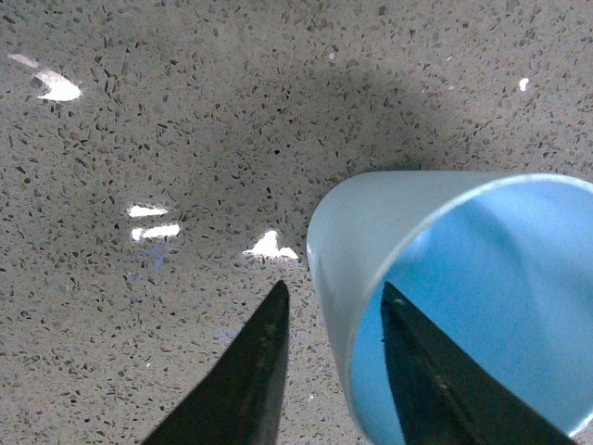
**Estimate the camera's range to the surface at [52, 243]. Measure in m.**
Looks like 0.136m.

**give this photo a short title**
gripper over a blue cup

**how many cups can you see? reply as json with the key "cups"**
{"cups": 1}

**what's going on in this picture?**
a dark two-fingered gripper is right by a light blue cup on a shiny speckled grey surface.

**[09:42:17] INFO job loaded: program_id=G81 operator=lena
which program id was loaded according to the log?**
G81

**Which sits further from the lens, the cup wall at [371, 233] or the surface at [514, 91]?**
The surface at [514, 91] is the more distant one.

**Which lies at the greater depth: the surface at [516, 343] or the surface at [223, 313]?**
Probably the surface at [223, 313].

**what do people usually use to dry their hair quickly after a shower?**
a hair dryer

